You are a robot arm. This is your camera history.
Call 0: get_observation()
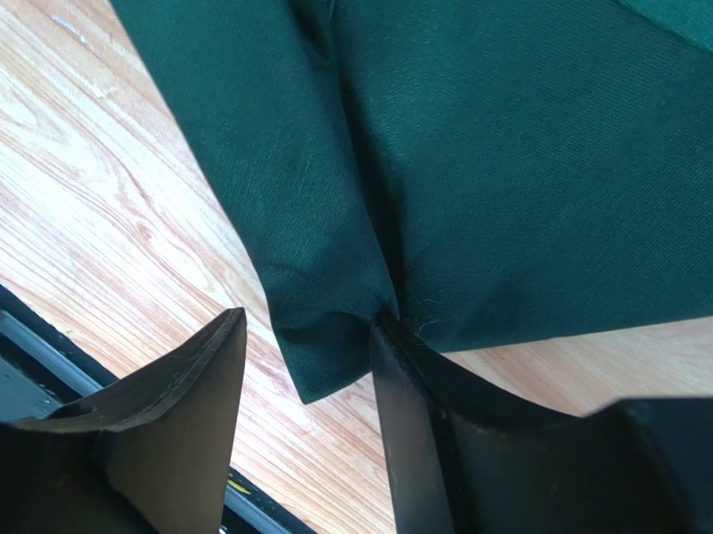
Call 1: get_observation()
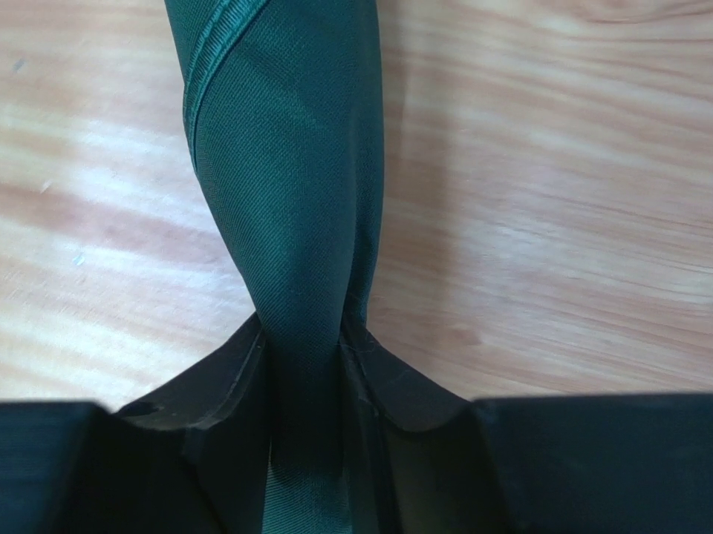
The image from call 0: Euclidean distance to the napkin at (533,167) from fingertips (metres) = 0.08
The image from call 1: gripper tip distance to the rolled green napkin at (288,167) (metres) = 0.06
